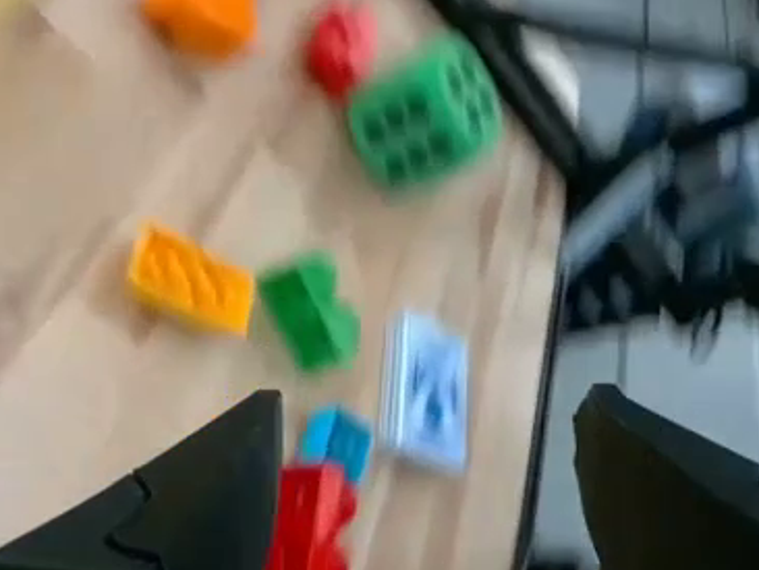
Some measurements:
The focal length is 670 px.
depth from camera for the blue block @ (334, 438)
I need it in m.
about 0.364 metres
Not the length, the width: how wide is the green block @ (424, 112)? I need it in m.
about 0.103 metres
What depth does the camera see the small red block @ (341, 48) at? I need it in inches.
about 17.7 inches
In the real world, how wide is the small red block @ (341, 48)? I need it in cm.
about 4.7 centimetres
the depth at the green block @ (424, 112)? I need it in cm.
about 43.9 centimetres
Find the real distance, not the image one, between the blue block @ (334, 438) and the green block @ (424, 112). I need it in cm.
about 21.7 centimetres
